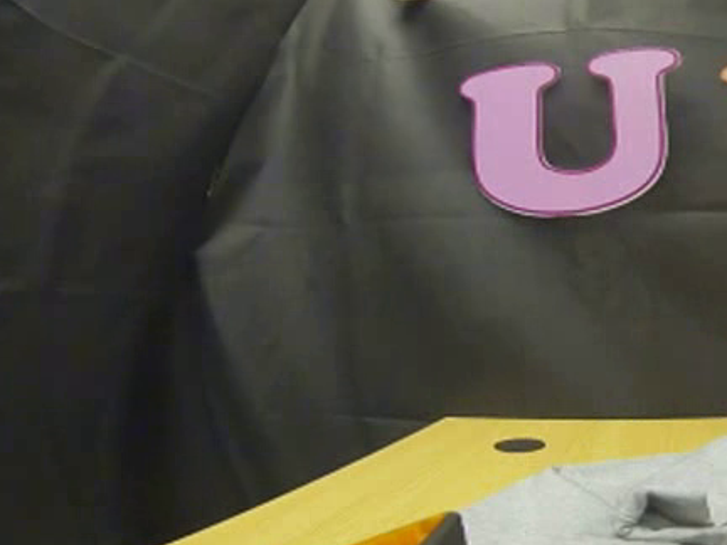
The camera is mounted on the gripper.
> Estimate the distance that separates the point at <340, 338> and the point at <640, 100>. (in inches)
22.1 inches
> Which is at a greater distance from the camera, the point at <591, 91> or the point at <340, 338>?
The point at <340, 338>
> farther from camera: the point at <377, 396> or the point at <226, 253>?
The point at <226, 253>
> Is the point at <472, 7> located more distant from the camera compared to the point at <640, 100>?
Yep
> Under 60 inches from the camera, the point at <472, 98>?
Yep
